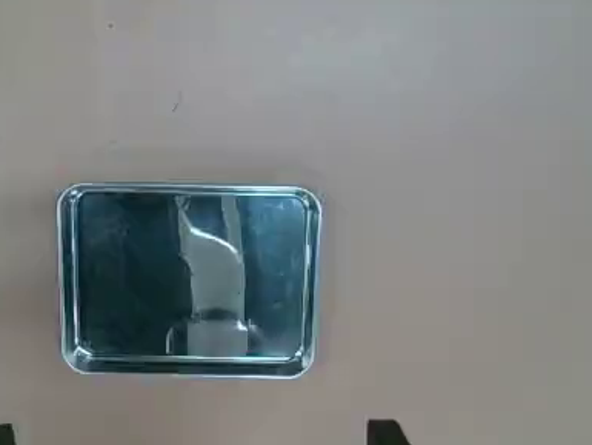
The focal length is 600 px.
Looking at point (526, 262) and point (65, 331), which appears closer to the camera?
point (65, 331)

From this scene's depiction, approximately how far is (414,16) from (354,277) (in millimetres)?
268

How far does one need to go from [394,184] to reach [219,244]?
0.622ft

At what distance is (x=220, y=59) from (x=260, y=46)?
0.041 meters

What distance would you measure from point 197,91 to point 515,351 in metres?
0.439

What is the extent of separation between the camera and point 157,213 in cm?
59.9

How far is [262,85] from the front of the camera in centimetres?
58.9

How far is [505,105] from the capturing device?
2.029 ft

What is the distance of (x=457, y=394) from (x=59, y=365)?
1.434 ft

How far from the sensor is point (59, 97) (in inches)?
22.39

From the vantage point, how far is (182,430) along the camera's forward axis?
2.144ft

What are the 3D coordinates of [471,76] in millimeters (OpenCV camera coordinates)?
(171, -145, 609)

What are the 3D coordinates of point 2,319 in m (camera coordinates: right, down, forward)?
(-0.314, 0.104, 0.607)

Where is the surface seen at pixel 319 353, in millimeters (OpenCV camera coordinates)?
(23, 141, 651)

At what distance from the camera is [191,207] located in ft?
1.973

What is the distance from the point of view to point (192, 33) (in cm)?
57.1

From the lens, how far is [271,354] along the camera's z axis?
64.3cm

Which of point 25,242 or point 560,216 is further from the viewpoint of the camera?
point 560,216

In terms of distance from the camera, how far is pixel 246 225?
0.611 metres

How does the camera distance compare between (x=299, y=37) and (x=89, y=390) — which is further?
(x=89, y=390)

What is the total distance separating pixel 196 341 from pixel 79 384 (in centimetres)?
13.9
